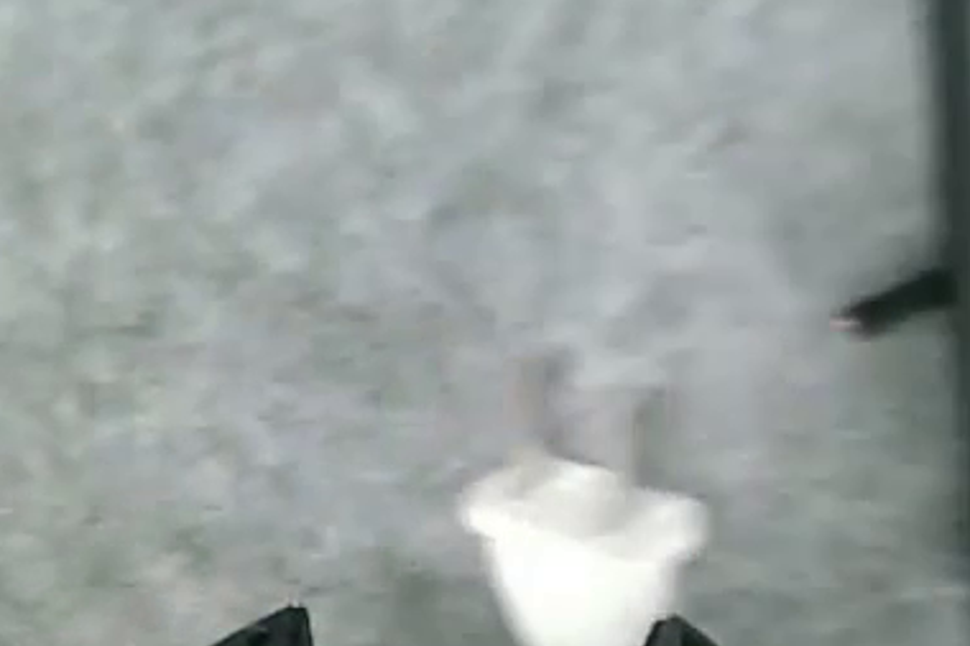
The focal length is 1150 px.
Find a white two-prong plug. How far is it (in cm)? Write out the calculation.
Position in the image: (588, 547)
Edges: (459, 517), (672, 611)
Size in pixels = sqrt((672 - 459)**2 + (611 - 517)**2) = 233 px
Actual size ~ 2.9 cm
Depth = focal length * actual size / size in pixels = 1150 * 2.9 / 233 = 14.3 cm
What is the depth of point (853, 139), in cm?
12.0
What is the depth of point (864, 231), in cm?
12.5
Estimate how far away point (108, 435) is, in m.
0.134
